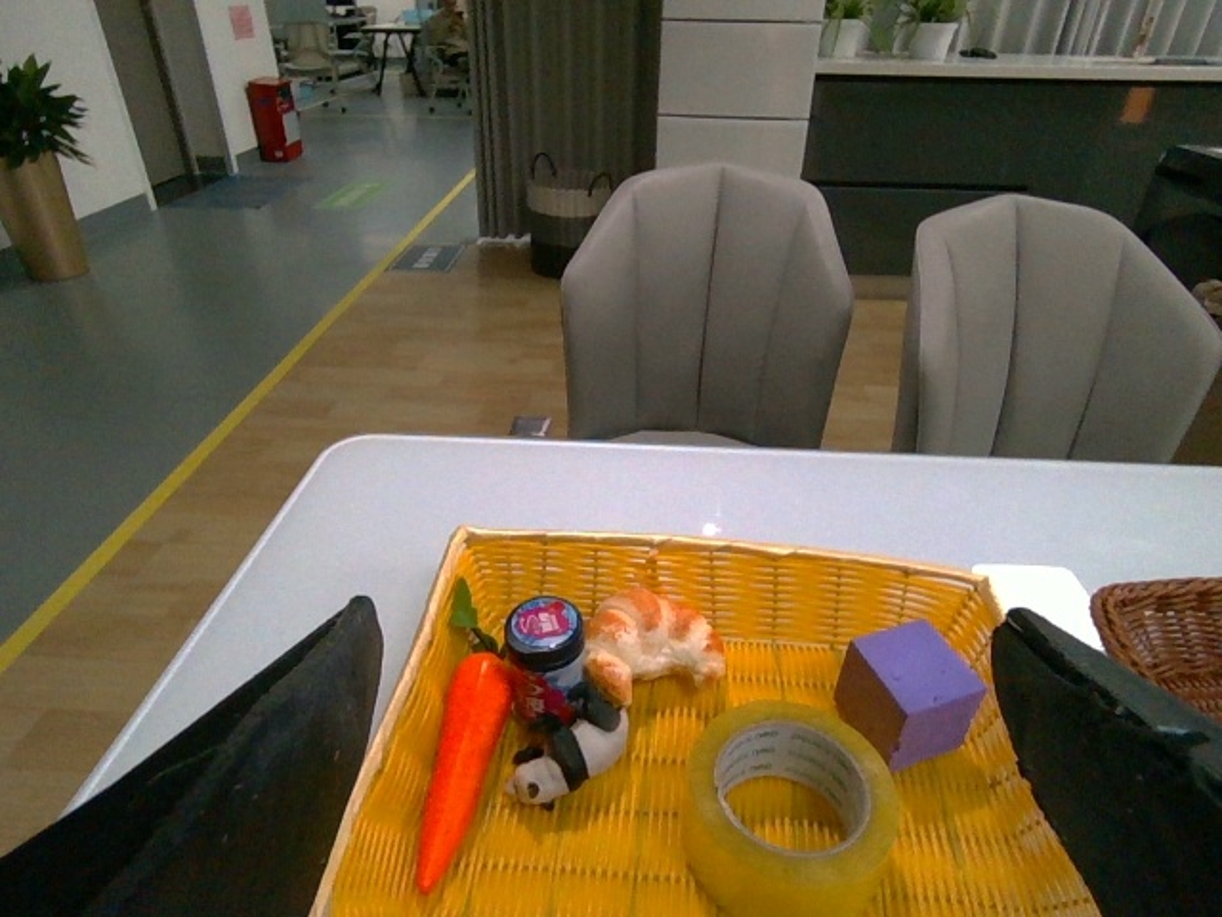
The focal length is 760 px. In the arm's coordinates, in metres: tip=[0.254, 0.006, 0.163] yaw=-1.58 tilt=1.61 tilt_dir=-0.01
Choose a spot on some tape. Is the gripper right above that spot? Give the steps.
Tape: pixel (787, 740)
Spot straight below the gripper: below the picture
Error right in the picture ≈ 0.100 m
Error up in the picture ≈ 0.226 m
Picture right, in the arm's axes = (cos(yaw), sin(yaw)) = (cos(-1.58), sin(-1.58)) = (-0.009, -1.000)
Picture up, in the arm's axes = (-sin(yaw), cos(yaw)) = (1.000, -0.009)
Move = error right × picture right + error up × picture up = 0.100 × (-0.009, -1.000) + 0.226 × (1.000, -0.009) = (0.225, -0.102) m
Target = tip + move = (0.254, 0.006) + (0.225, -0.102) = (0.479, -0.096) m
Distance to move = √(0.225² + (-0.102)²) = 0.247 m
Lined up (within 0.02 m)? 0.247 ≥ 0.02, so no
